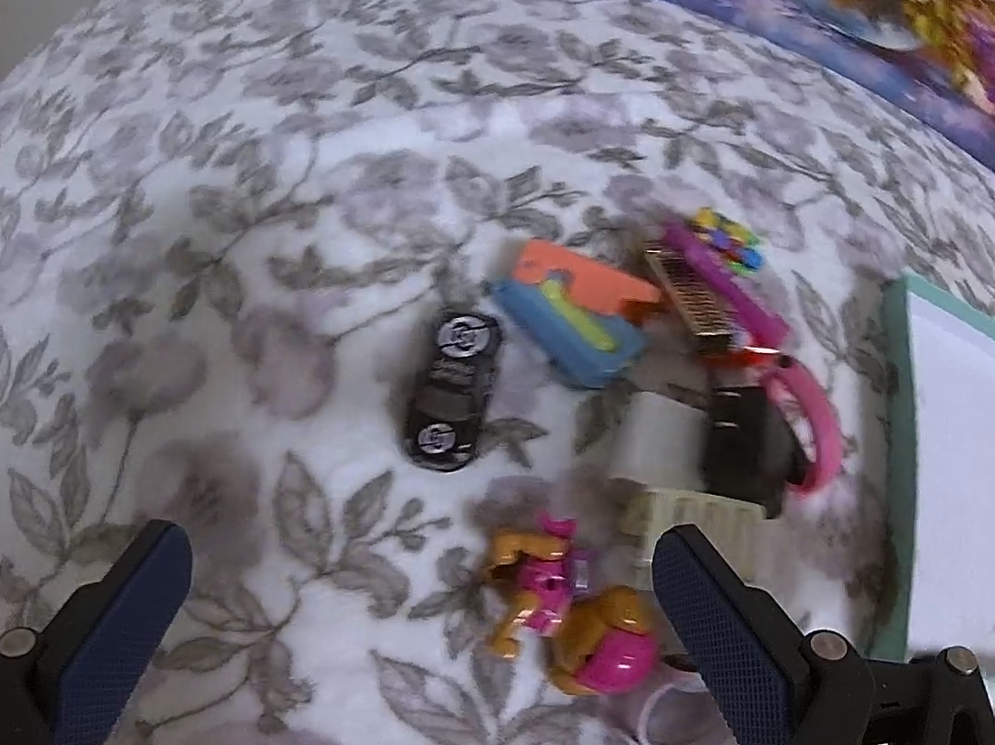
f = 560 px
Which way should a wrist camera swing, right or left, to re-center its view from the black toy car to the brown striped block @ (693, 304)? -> right
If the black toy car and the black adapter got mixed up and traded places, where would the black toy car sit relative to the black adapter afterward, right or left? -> right
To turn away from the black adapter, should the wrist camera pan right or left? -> left
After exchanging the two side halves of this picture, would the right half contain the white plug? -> no
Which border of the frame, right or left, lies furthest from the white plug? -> left
